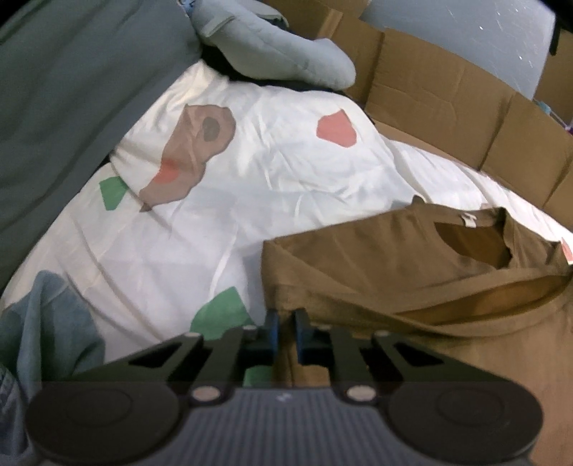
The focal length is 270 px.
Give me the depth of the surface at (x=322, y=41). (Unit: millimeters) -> 343 millimeters
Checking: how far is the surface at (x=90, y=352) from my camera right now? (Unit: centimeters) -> 14 centimeters
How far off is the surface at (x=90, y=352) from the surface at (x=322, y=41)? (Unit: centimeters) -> 52 centimeters
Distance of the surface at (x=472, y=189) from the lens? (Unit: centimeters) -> 34 centimeters
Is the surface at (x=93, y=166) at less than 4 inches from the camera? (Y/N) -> N
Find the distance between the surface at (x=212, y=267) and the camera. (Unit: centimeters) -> 19 centimeters
